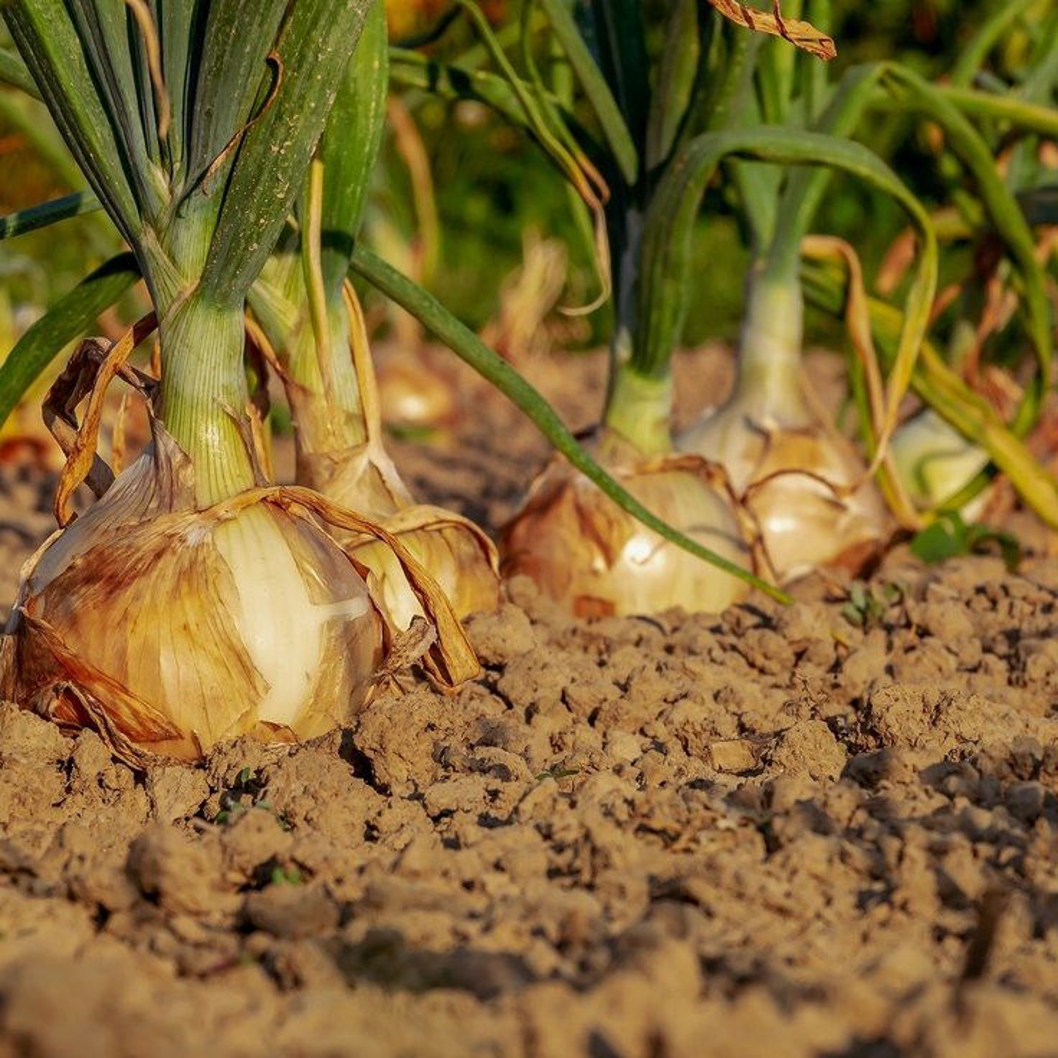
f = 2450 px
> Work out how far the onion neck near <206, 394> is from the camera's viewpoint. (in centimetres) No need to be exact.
65cm
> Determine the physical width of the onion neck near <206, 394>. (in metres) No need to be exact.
0.02m
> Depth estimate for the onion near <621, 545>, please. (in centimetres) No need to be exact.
78cm
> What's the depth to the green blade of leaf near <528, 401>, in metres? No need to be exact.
0.69m
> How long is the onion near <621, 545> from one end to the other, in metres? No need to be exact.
0.08m
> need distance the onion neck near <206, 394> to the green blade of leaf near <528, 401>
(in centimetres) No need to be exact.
10cm
